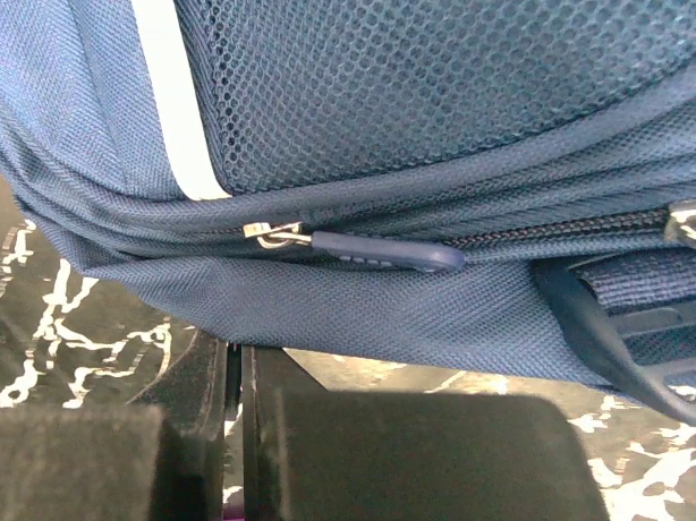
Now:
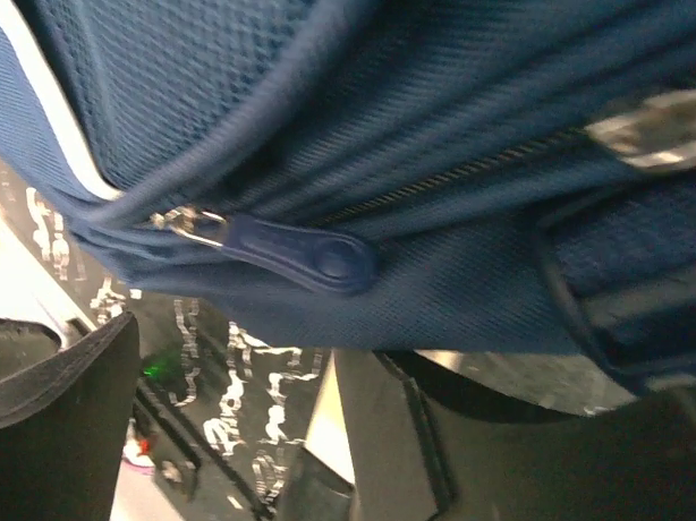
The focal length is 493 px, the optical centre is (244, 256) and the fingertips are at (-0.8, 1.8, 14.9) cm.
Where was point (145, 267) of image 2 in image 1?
[102, 258]
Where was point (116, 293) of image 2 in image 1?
out of view
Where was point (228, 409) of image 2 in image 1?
[8, 400]
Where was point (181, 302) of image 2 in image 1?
out of view
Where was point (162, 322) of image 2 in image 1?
out of view
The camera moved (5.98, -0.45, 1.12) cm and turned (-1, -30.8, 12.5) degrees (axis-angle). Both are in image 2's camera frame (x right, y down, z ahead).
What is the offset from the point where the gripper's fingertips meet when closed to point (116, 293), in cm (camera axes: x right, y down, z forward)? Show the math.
In image 1: out of view, so can't triangulate
Depth ≈ 38.2 cm
Right of the camera = (x - centre x) · depth / focal length = (116 - 244) · 38.2 / 493 = -9.9 cm
Down from the camera = (y - centre y) · depth / focal length = (293 - 256) · 38.2 / 493 = 2.9 cm
From the fingertips = (right, down, depth) - fingertips = (-9.9, 2.9, 38.2) - (-0.8, 1.8, 14.9) = (-9.1, 1.1, 23.3) cm
Would closing now pinch that exact spot? no
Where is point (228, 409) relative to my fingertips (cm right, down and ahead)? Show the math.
In image 1: (8, 400)
Lens distortion: small
Without the rotation = (8, 400) rotated by (1, 30.8, -12.5) degrees = (320, 395)
Shift in x = 320 - 228 = 92 px
Pixels from centre = 320 - 244 = 76 px
Depth = (focal length · move right - pixels from centre · move ahead) / shift = (493 · 5.98 - 76 · 1.12) / 92 = (2948.14 - 85.12) / 92 = 2863.02 / 92 = 31.1 cm
Right of the camera = (x - centre x) · depth / focal length = (228 - 244) · 31.1 / 493 = -1.0 cm
Down from the camera = (y - centre y) · depth / focal length = (409 - 256) · 31.1 / 493 = 9.7 cm
From the fingertips = (right, down, depth) - fingertips = (-1.0, 9.7, 31.1) - (-0.8, 1.8, 14.9) = (-0.2, 7.9, 16.2) cm
Would closing now pinch that exact spot? no
